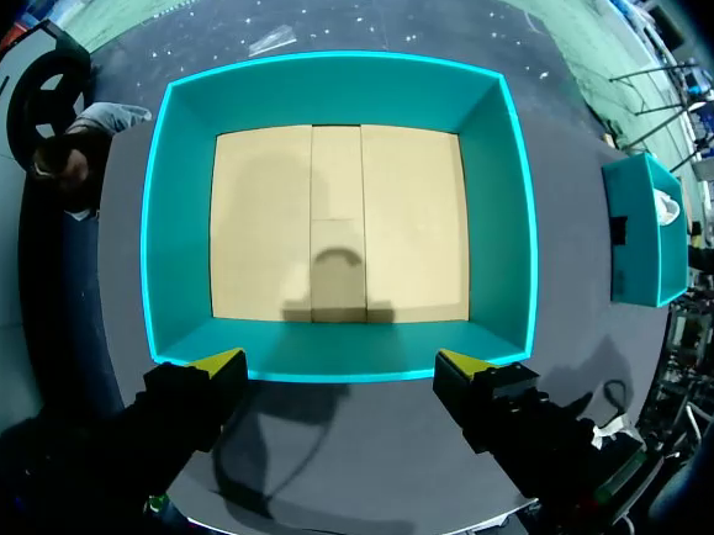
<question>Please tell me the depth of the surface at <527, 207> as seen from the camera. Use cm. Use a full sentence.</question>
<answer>The surface at <527, 207> sits 20.1 centimeters from the camera.</answer>
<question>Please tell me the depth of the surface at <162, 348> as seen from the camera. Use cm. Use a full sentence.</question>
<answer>The surface at <162, 348> sits 19.7 centimeters from the camera.</answer>
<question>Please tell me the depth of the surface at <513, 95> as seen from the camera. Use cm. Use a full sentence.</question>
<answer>The surface at <513, 95> sits 33.2 centimeters from the camera.</answer>
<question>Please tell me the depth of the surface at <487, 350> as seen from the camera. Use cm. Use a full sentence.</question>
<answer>The surface at <487, 350> sits 22.2 centimeters from the camera.</answer>
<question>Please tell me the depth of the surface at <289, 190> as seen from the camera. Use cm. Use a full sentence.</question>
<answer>The surface at <289, 190> sits 31.8 centimeters from the camera.</answer>
